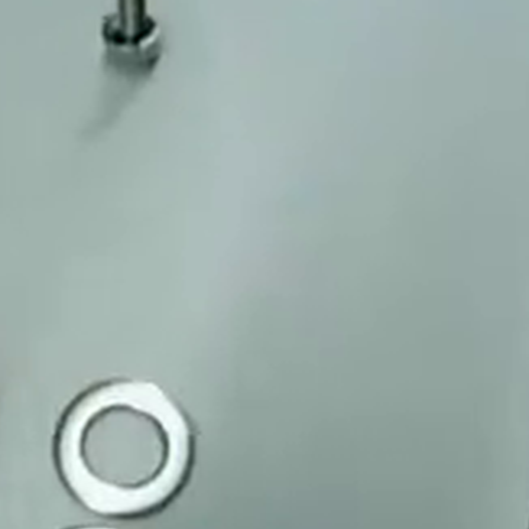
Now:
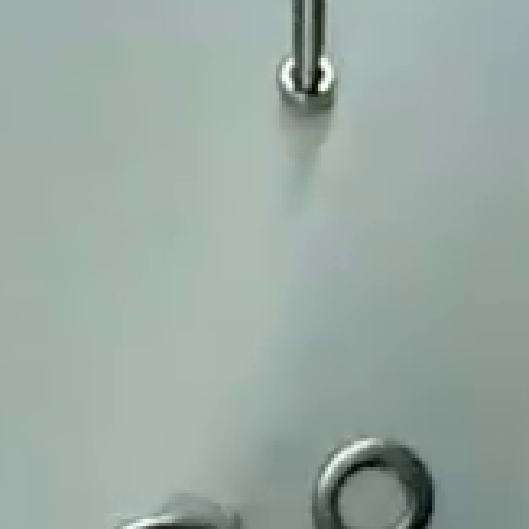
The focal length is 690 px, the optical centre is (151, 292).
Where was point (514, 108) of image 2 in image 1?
[349, 98]
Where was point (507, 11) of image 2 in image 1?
[363, 17]
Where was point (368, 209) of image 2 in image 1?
[172, 164]
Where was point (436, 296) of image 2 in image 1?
[228, 254]
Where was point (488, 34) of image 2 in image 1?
[337, 33]
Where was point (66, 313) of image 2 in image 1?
out of view
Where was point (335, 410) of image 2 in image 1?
[97, 350]
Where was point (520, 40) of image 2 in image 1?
[371, 42]
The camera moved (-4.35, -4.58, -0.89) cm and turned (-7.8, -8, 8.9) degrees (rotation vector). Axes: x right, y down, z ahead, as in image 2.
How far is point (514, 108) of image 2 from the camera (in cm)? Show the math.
In image 1: (349, 98)
Lens distortion: too large to triangulate
Depth ≈ 21.8 cm
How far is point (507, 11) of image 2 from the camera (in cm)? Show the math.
In image 1: (363, 17)
Lens distortion: too large to triangulate
Depth ≈ 22.9 cm
